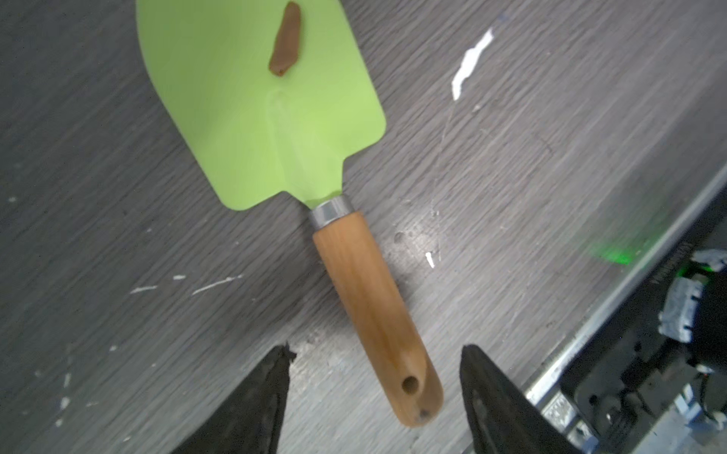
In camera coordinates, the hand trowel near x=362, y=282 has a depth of 0.09 meters.
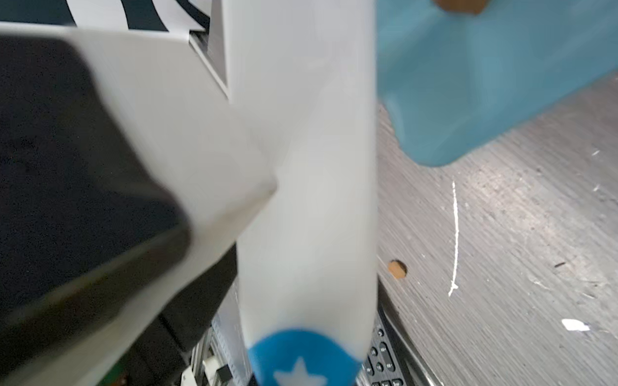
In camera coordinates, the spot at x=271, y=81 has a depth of 0.07 meters.
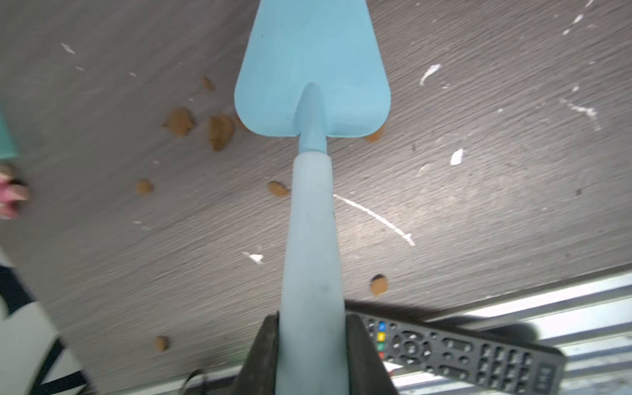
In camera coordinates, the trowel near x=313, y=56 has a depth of 0.11 meters.
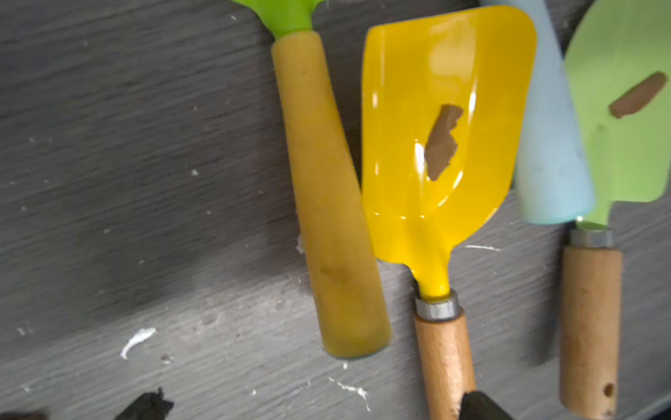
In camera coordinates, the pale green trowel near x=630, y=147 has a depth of 0.17 meters.
